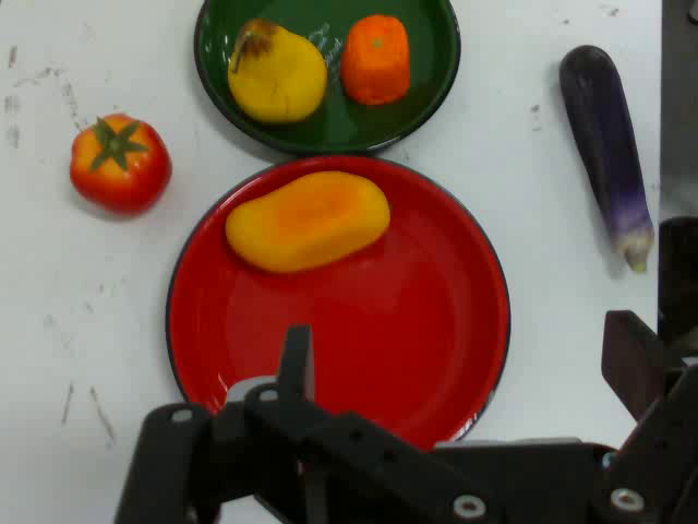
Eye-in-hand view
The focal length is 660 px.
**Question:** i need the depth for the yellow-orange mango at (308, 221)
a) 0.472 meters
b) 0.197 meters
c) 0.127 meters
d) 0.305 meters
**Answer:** a) 0.472 meters

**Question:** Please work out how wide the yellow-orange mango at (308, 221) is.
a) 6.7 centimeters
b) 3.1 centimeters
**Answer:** a) 6.7 centimeters

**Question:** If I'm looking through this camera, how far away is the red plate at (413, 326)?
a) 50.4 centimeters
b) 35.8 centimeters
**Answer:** a) 50.4 centimeters

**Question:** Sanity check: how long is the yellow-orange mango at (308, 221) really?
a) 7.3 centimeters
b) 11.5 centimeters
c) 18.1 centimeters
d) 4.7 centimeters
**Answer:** b) 11.5 centimeters

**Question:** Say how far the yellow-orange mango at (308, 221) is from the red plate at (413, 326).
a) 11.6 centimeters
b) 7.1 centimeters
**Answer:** a) 11.6 centimeters

